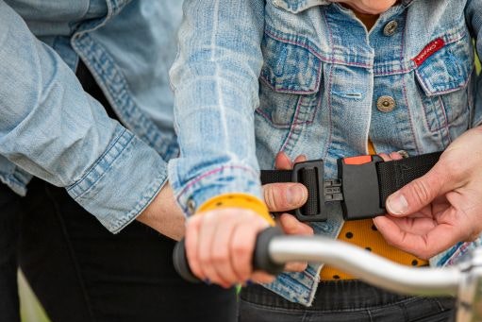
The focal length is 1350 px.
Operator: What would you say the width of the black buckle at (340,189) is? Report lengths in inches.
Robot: Around 2.2 inches, I'd say.
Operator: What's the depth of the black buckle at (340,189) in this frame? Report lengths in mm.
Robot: Its depth is about 1247 millimetres.
